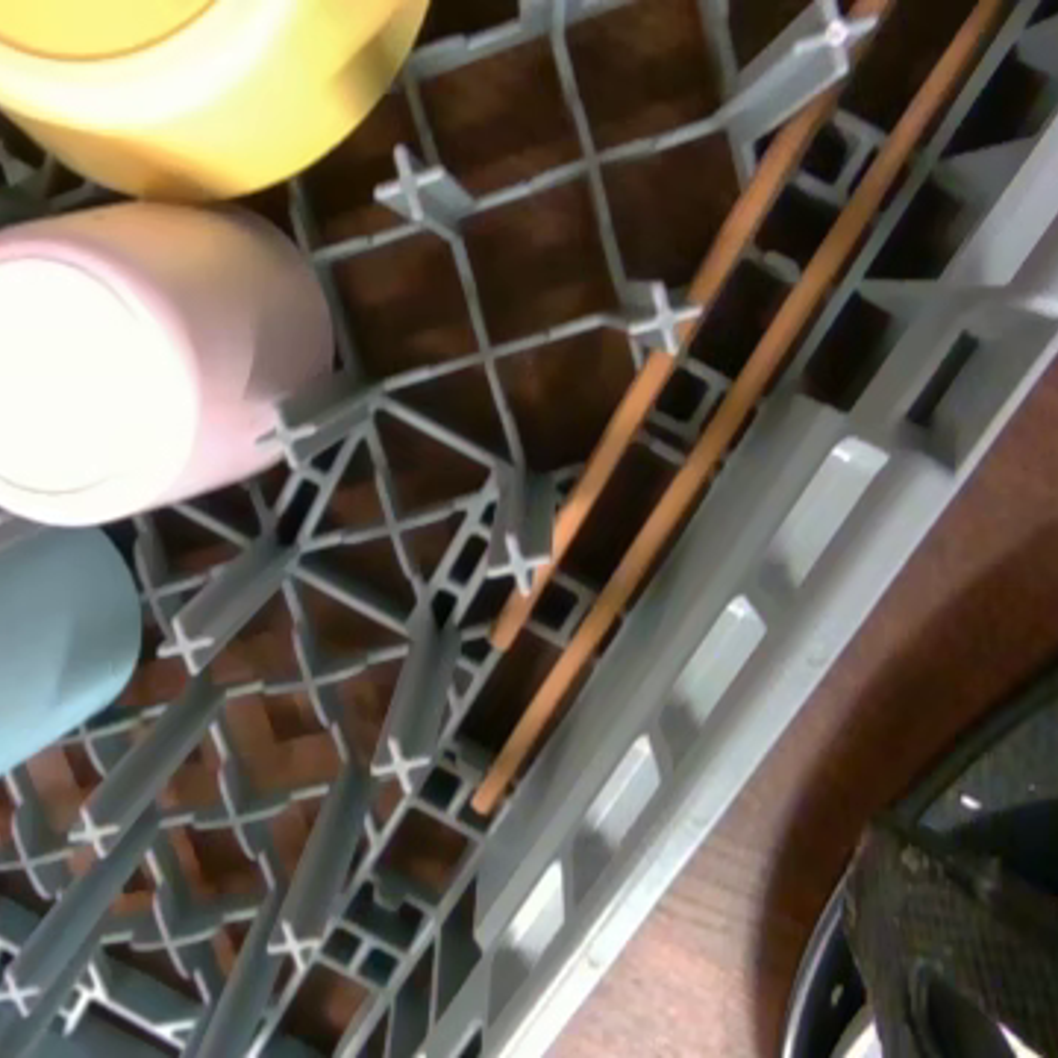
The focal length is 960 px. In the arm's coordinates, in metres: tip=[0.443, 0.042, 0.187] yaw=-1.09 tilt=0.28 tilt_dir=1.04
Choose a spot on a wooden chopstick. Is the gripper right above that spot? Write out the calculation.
Wooden chopstick: at (909, 130)
Going straight down, the gripper lands at: (481, 528)
Offset right in the image ≈ 0.081 m
Offset up in the image ≈ 0.091 m
Image right, in the arm's axes = (cos(yaw), sin(yaw)) = (cos(-1.09), sin(-1.09)) = (0.462, -0.887)
Image up, in the arm's axes = (-sin(yaw), cos(yaw)) = (0.887, 0.462)
Move = offset right × image right + offset up × image up = 0.081 × (0.462, -0.887) + 0.091 × (0.887, 0.462) = (0.118, -0.030) m
Target = tip + move = (0.443, 0.042) + (0.118, -0.030) = (0.561, 0.012) m
Length of the move = √(0.118² + (-0.030)²) = 0.122 m
Lined up (within 0.02 m)? 0.122 ≥ 0.02, so no
